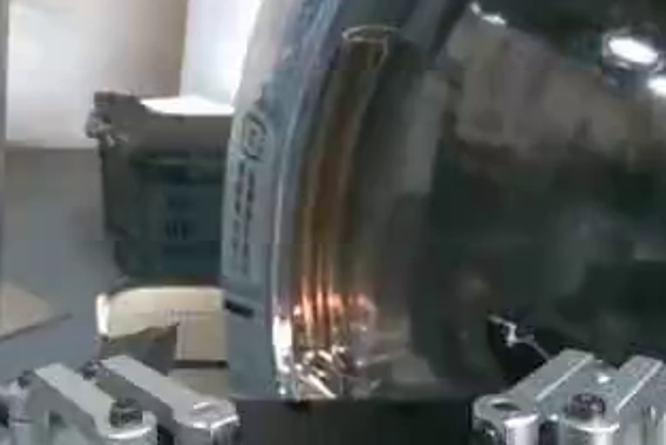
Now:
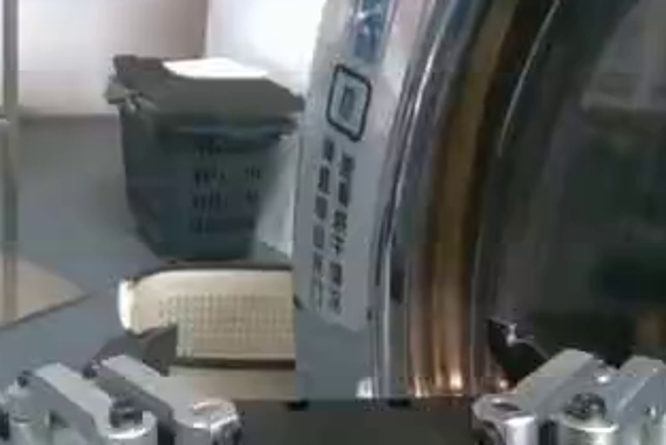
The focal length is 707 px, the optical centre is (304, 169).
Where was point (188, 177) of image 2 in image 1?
[162, 206]
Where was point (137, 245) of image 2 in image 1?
[113, 269]
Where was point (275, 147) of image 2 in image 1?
hidden
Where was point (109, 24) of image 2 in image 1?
[92, 62]
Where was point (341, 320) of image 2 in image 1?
[239, 280]
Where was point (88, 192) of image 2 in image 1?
[68, 221]
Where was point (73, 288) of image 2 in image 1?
[50, 309]
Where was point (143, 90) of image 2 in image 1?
[121, 125]
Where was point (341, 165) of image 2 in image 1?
[237, 179]
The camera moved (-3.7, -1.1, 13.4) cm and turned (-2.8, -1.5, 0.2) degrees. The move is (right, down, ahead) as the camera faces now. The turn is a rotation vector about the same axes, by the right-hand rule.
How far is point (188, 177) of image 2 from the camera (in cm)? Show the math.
In image 1: (162, 206)
Lens distortion: small
Corrected for the turn = (162, 206) rotated by (2.8, 1.5, -0.2) degrees = (181, 172)
Disparity in x = 181 − 188 = -7 px, too small to triangulate
Depth ≈ 161.7 cm
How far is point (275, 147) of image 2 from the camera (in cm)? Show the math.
In image 1: hidden, so can't triangulate
Depth ≈ 171.7 cm
